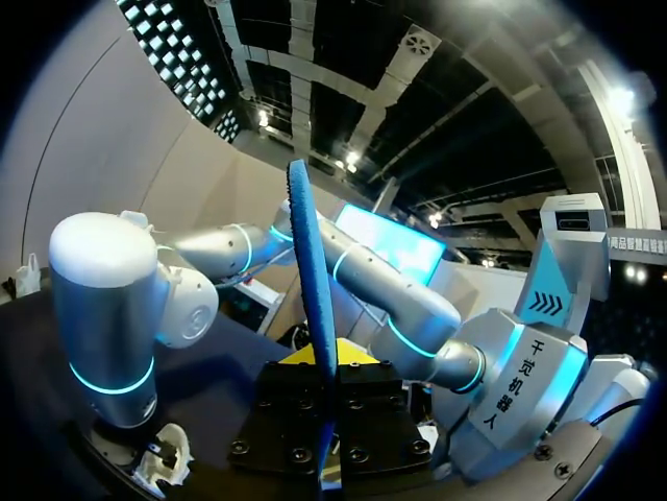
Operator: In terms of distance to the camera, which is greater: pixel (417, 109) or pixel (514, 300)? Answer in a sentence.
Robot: I think pixel (417, 109).
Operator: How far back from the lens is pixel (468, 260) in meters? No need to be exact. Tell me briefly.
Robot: Looks like 7.8 m.
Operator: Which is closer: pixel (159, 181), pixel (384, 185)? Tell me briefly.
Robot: Going with pixel (159, 181).
